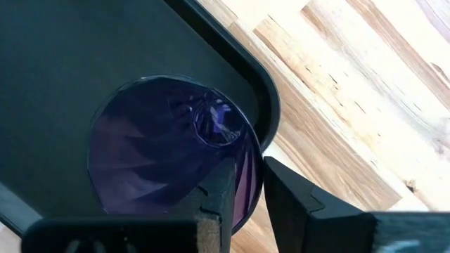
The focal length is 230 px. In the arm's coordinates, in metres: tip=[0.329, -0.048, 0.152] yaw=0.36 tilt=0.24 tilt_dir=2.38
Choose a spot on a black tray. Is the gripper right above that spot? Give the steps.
Black tray: pixel (80, 46)
Where the gripper would land: (251, 165)
Gap right in the picture ~ -0.201 m
Gap up in the picture ~ 0.088 m
Picture right, in the arm's axes = (cos(yaw), sin(yaw)) = (cos(0.36), sin(0.36)) = (0.936, 0.352)
Picture up, in the arm's axes = (-sin(yaw), cos(yaw)) = (-0.352, 0.936)
Move = gap right * picture right + gap up * picture up = -0.201 * (0.936, 0.352) + 0.088 * (-0.352, 0.936) = (-0.219, 0.012) m
New position = tip + move = (0.329, -0.048) + (-0.219, 0.012) = (0.110, -0.036) m
Distance to move = sqrt((-0.219)**2 + 0.012**2) = 0.219 m
Lined up (within 0.02 m)? 0.219 >= 0.02, so no
